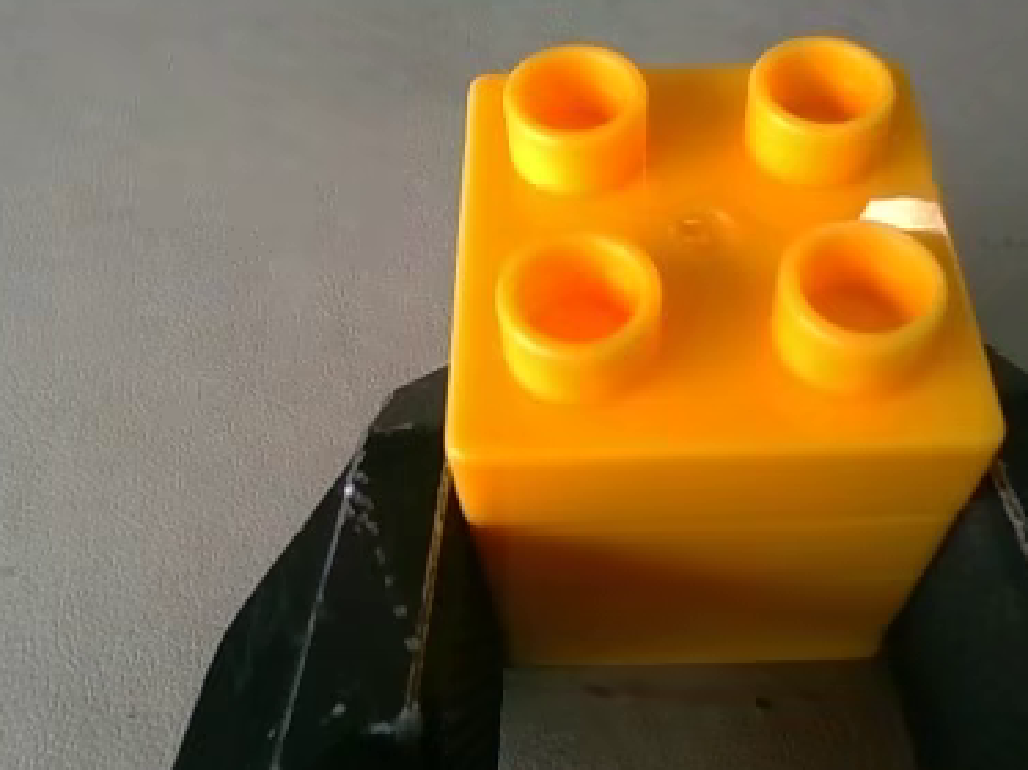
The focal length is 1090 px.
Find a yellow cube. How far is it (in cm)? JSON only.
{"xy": [716, 372], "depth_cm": 6.8}
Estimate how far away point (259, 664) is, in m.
0.06
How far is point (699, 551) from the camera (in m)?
0.07
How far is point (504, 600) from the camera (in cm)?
8.2
